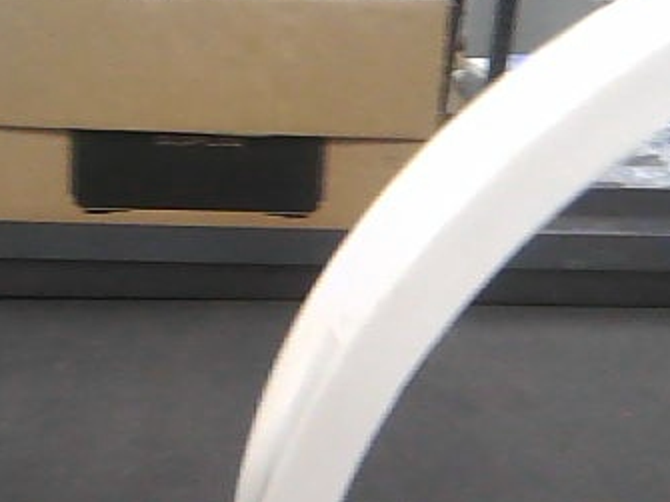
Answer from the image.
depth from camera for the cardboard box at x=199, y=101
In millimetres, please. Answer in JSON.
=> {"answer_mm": 920}
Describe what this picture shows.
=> A white curved piece arcs across the foreground over a dark grey surface, with brown cardboard and a black rectangular patch behind it.
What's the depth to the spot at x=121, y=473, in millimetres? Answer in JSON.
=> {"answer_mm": 674}
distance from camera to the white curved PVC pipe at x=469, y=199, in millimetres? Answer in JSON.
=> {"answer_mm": 83}
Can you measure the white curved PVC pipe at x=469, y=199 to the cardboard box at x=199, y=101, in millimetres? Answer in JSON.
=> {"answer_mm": 859}
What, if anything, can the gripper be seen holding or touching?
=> No gripper fingers are clearly visible, so nothing can be seen being held or touched.
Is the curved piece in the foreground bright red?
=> No, the curved piece in the foreground is white.
